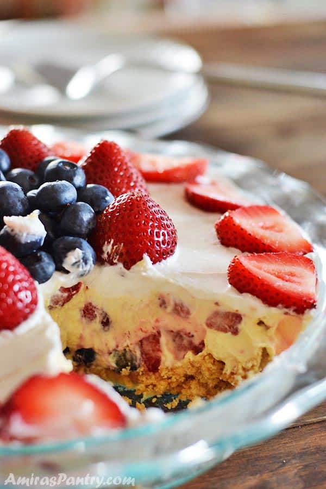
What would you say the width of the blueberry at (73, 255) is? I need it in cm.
1.7 cm
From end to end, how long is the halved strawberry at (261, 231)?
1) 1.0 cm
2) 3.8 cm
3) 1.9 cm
2)
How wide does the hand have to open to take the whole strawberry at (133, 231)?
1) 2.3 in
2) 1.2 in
2)
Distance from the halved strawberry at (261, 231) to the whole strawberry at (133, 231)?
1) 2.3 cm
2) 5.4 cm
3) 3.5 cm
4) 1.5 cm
2)
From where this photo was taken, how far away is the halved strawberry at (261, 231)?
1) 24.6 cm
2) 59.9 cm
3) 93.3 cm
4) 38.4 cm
4)
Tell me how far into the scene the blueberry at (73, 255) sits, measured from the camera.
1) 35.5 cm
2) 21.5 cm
1)
